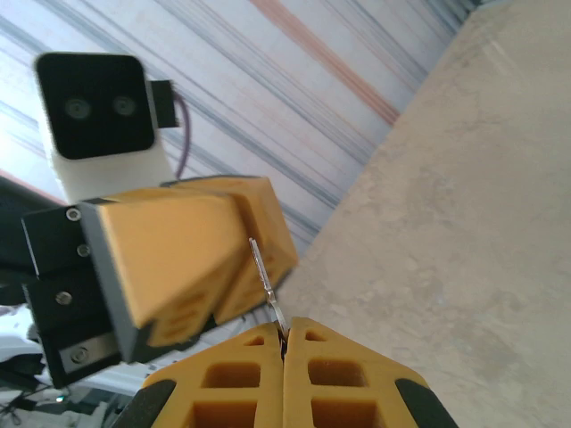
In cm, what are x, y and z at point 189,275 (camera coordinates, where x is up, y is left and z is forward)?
(-1.4, 2.1, 7.5)

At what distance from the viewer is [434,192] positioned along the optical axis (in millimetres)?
499

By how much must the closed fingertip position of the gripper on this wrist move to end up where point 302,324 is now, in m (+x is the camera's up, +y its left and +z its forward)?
(0.007, -0.003, -0.005)

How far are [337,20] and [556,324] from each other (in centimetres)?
62.3

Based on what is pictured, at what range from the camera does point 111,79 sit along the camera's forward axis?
0.433 ft

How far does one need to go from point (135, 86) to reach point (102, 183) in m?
0.041

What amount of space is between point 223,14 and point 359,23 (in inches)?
10.58

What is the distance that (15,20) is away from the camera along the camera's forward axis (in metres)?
0.557

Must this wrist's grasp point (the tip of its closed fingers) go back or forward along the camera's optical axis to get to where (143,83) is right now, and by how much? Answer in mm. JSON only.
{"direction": "forward", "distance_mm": 46}

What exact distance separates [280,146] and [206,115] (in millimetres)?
157

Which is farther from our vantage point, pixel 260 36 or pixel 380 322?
pixel 260 36

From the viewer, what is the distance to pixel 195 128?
0.665 metres

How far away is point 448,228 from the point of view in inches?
17.54

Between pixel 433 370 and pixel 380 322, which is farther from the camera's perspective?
pixel 380 322

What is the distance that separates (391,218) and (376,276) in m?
0.100

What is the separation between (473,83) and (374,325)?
41.4cm

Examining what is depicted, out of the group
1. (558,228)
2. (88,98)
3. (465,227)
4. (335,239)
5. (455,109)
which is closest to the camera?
(88,98)

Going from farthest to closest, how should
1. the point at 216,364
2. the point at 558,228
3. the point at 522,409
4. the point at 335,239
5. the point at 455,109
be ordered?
the point at 335,239, the point at 455,109, the point at 558,228, the point at 522,409, the point at 216,364

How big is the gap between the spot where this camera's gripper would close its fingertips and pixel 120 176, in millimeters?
99

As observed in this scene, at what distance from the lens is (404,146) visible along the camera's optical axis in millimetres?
622

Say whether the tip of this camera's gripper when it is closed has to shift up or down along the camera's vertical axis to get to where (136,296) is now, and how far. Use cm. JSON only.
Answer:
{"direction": "up", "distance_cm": 1.9}

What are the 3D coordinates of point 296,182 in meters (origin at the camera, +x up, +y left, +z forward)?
(0.065, -0.020, 0.741)

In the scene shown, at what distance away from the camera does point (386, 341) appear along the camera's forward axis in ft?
1.423

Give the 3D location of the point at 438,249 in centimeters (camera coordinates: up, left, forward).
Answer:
(-4.6, -19.3, 44.2)

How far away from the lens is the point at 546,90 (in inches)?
17.03

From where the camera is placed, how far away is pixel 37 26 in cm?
56.5
